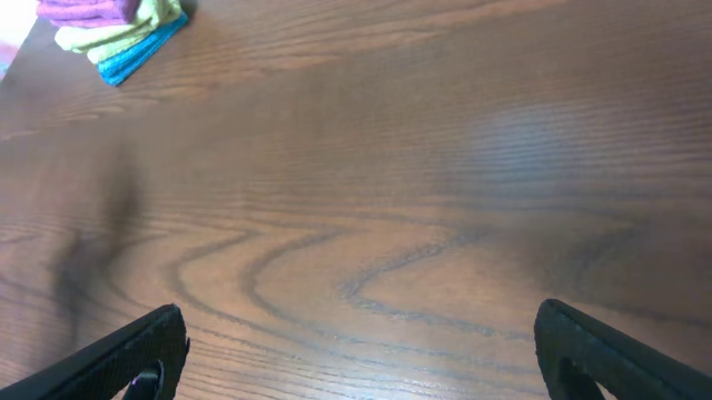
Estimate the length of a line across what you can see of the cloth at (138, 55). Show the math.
Real span ≈ 11.7 cm
Edges: (103, 77), (174, 33)
Span in the image = √((174 - 103)² + (77 - 33)²) = 84 px
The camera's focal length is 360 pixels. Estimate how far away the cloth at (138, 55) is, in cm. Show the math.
Distance from the camera = focal length × real span / span in the image = 360 × 11.7 / 84 = 50.1 cm
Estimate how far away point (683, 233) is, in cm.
19.5
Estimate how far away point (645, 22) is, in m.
0.242
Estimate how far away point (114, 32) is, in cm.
47.5
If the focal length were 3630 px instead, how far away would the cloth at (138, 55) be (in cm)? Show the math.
Distance from the camera = focal length × real span / span in the image = 3630 × 11.7 / 84 = 505.6 cm
